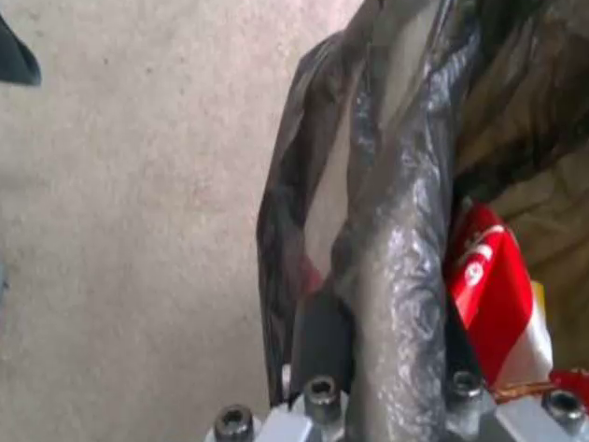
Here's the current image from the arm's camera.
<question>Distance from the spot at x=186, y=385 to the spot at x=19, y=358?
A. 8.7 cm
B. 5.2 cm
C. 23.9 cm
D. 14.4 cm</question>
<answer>D. 14.4 cm</answer>
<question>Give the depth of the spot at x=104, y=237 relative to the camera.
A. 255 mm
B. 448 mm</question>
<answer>B. 448 mm</answer>
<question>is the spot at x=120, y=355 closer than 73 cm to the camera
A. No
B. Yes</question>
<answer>B. Yes</answer>
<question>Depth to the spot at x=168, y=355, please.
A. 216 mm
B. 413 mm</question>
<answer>B. 413 mm</answer>
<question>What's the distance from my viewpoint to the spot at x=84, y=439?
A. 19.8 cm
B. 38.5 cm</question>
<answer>B. 38.5 cm</answer>
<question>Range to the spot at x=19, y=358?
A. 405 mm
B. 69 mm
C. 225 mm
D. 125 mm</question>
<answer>A. 405 mm</answer>
